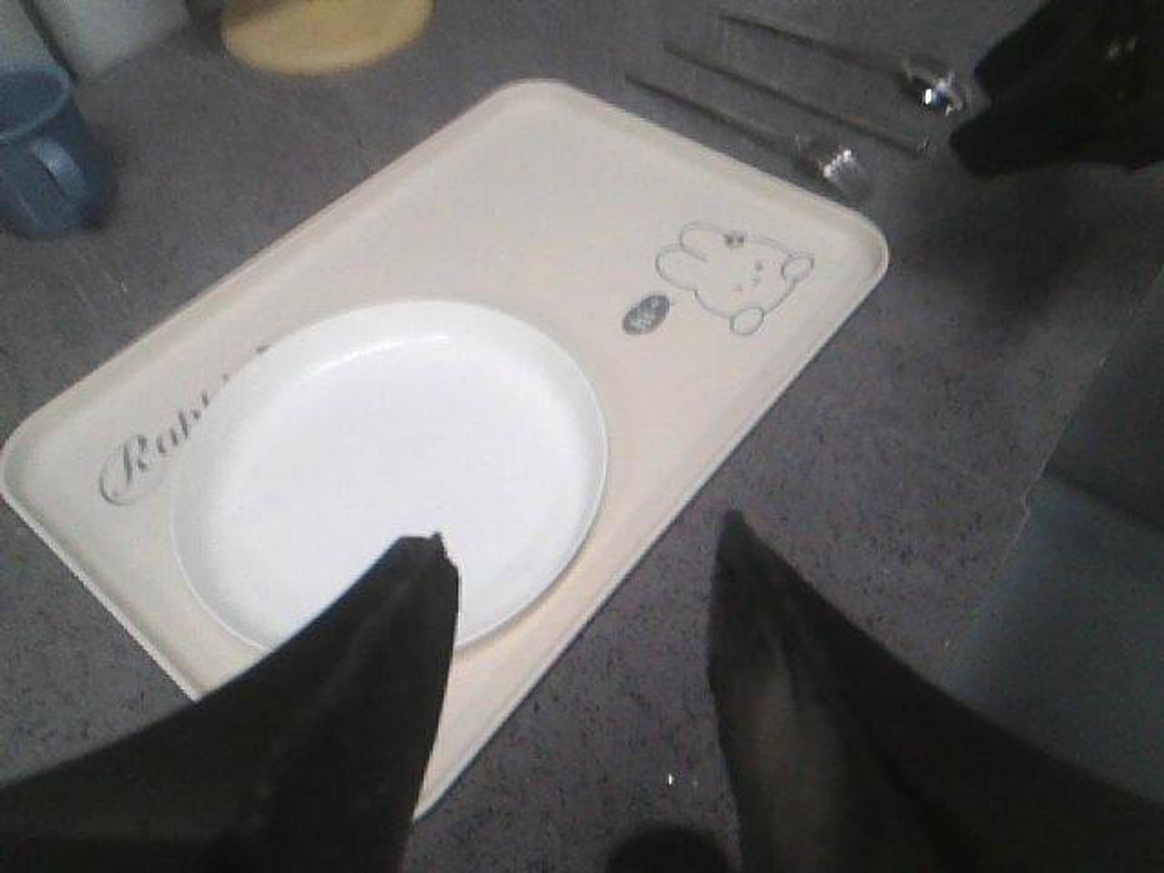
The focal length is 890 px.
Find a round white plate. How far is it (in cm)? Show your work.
Position in the image: (413, 417)
Edges: (176, 476), (604, 472)
Size in pixels = sqrt((604 - 176)^2 + (476 - 472)^2) = 428 px
Physical size: about 18.0 cm
Depth = focal length * physical size / size in pixels = 890 * 18.0 / 428 = 37.4 cm
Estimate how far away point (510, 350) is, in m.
0.425
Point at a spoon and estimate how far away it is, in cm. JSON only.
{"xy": [822, 159], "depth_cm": 52.7}
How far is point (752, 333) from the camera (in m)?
0.441
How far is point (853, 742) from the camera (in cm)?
7.5
